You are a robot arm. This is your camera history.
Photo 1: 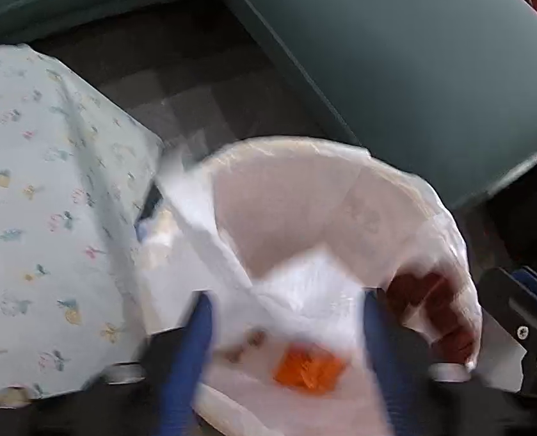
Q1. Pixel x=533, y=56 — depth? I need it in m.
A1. 0.62

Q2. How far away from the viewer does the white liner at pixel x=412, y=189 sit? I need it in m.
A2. 0.32

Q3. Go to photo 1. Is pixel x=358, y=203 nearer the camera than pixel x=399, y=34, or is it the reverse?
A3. pixel x=358, y=203

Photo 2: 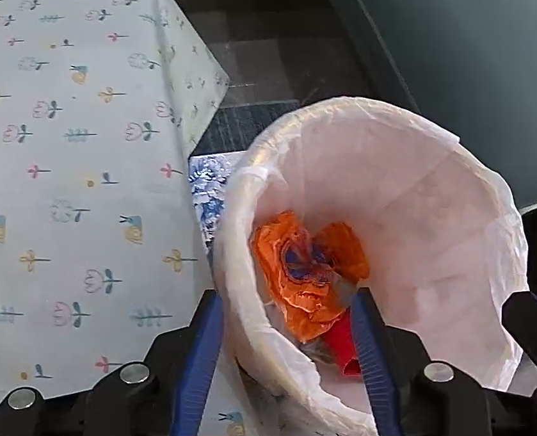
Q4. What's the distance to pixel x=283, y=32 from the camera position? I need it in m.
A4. 0.94

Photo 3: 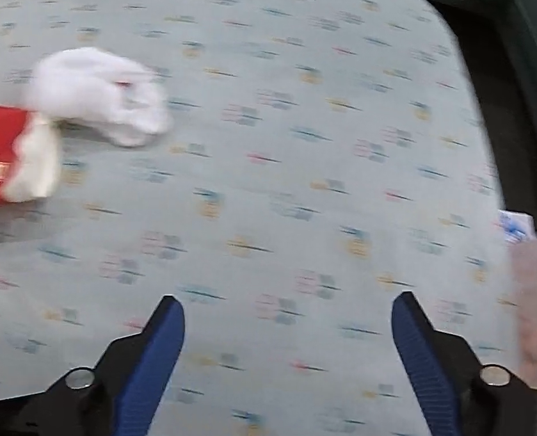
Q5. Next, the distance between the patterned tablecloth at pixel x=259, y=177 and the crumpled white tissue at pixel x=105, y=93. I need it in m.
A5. 0.12

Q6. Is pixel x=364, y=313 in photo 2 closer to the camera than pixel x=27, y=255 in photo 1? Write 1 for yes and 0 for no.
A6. 1

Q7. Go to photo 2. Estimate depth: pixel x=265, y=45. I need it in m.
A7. 0.91

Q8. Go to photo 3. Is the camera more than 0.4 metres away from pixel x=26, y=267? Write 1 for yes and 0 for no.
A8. 0

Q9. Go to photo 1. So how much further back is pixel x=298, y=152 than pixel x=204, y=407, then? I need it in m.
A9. 0.11

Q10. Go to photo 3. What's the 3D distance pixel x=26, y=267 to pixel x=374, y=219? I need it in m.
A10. 0.23

